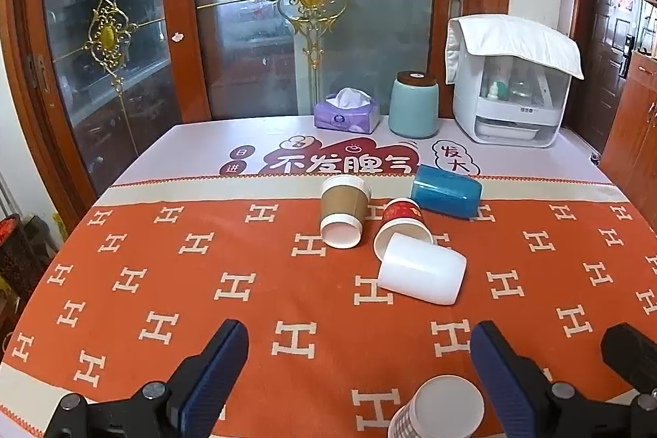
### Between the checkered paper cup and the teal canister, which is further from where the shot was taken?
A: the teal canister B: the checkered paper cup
A

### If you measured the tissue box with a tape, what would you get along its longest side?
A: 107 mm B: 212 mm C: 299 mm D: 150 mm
D

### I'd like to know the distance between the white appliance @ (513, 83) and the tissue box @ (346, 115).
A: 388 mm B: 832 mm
A

